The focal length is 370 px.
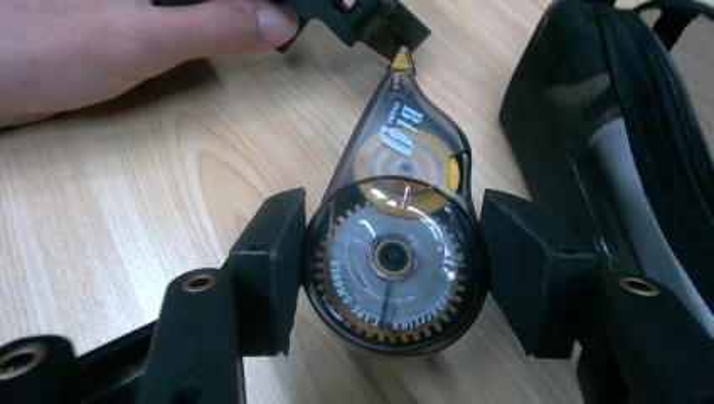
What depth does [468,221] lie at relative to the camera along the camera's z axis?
0.296 feet

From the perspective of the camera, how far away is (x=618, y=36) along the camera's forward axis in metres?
0.110

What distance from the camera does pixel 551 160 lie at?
5.82 inches

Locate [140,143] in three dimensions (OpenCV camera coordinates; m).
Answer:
(-0.100, -0.027, 0.170)

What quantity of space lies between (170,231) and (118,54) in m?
0.070

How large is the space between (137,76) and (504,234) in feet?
0.486

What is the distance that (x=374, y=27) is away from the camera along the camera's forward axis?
0.149m

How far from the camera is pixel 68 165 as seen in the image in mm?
163

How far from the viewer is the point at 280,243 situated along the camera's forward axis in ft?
0.247

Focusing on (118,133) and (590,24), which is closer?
(590,24)

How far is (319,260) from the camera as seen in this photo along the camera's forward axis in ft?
0.293

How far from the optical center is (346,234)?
0.293ft

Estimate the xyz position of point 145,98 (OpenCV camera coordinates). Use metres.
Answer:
(-0.106, -0.052, 0.183)

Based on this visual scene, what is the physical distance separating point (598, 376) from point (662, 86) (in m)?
0.076

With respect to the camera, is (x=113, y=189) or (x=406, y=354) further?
(x=113, y=189)

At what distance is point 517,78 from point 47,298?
208mm

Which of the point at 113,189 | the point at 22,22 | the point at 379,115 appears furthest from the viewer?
the point at 113,189

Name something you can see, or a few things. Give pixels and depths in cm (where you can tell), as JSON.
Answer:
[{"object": "pale wooden table", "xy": [127, 211], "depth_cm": 15.3}, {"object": "black mesh zip pouch", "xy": [607, 125]}]
